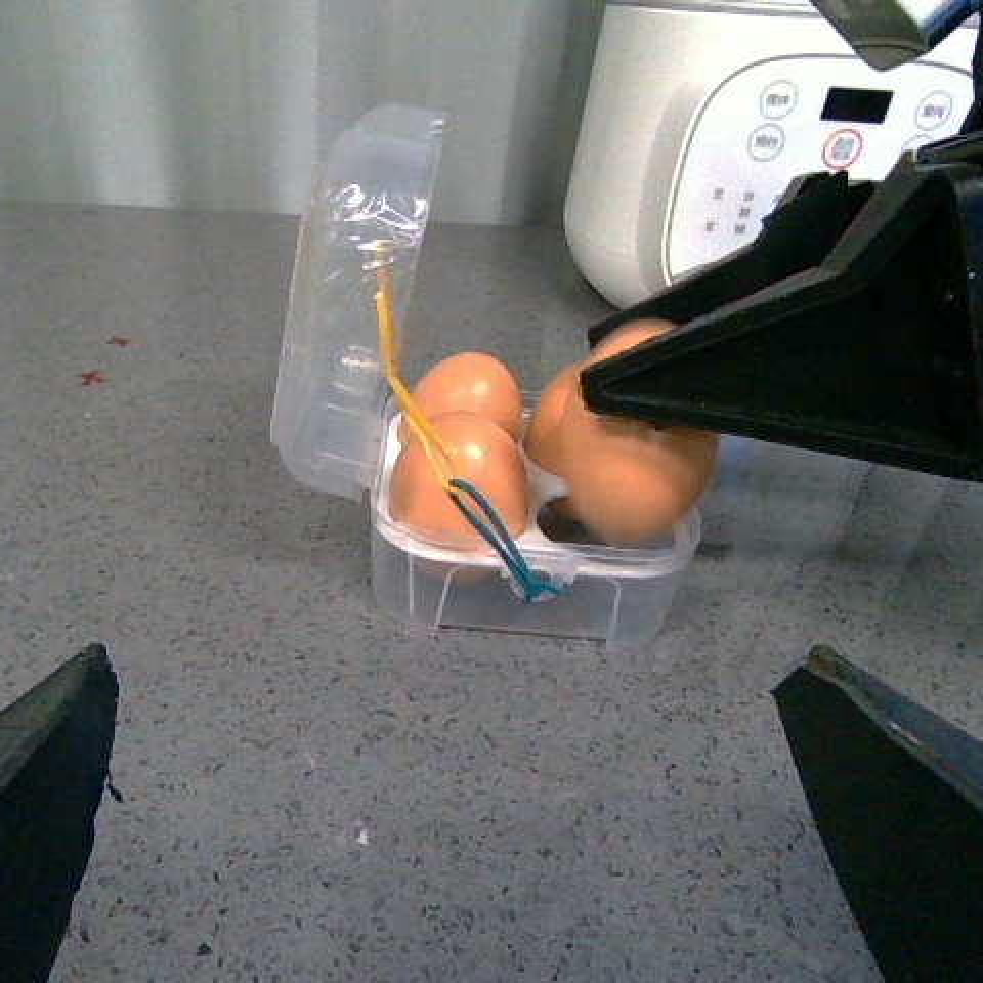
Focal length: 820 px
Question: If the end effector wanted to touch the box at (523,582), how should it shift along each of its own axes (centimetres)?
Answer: Right 3.2 centimeters, down 6.2 centimeters, forward 10.6 centimeters.

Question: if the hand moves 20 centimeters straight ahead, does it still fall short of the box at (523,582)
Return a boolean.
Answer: False

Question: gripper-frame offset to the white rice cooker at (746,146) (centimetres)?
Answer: Right 17.2 centimeters, up 2.3 centimeters, forward 35.0 centimeters.

